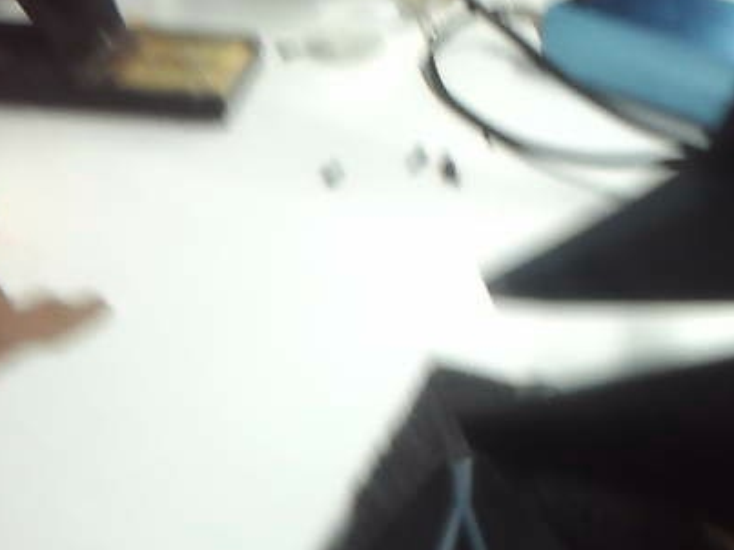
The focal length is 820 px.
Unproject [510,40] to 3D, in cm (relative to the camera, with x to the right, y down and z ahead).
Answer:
(8.1, -13.2, 45.9)

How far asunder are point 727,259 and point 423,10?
0.35m

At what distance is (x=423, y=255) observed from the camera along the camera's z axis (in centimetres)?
30.2

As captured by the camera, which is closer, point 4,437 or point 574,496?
point 574,496

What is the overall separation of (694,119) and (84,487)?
1.016 feet

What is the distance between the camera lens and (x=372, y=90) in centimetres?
41.1

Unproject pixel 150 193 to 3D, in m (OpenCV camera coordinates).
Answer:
(-0.084, -0.032, 0.337)

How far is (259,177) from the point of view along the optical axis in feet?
1.14

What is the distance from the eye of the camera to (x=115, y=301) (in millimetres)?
284

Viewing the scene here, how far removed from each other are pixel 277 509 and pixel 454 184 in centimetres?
17.0

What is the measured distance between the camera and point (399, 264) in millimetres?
298

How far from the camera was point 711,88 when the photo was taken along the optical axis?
0.37m

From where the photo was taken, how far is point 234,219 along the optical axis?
12.67 inches

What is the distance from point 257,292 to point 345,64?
19.0 centimetres

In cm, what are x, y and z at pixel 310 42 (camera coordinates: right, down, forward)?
(-3.0, -12.5, 45.2)

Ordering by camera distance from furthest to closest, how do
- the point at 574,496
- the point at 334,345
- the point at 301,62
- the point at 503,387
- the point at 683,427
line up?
the point at 301,62 → the point at 334,345 → the point at 503,387 → the point at 574,496 → the point at 683,427

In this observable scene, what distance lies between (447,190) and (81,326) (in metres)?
0.15

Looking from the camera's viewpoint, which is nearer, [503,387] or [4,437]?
[503,387]

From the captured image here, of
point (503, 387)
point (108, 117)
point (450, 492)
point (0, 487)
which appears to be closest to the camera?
point (450, 492)

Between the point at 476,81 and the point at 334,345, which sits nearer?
the point at 334,345

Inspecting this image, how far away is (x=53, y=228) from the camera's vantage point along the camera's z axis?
0.32m

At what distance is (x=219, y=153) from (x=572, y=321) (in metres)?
0.17

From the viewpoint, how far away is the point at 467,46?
455mm
